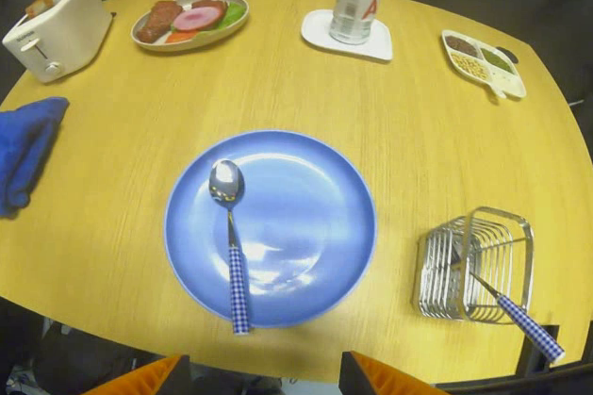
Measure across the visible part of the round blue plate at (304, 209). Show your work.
True size ≈ 20.3 cm
Edge pixels: (164, 228), (375, 228)
Size in the image = 375 − 164 = 211 px
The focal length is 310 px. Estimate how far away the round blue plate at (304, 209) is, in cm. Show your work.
Distance from the camera = focal length × true size ÷ size in the image = 310 × 20.3 ÷ 211 = 29.8 cm
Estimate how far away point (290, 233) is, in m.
0.305
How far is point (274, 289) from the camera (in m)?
0.291
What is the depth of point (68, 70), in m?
0.351
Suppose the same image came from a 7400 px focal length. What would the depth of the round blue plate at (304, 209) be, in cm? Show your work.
Distance from the camera = focal length × true size ÷ size in the image = 7400 × 20.3 ÷ 211 = 711.9 cm
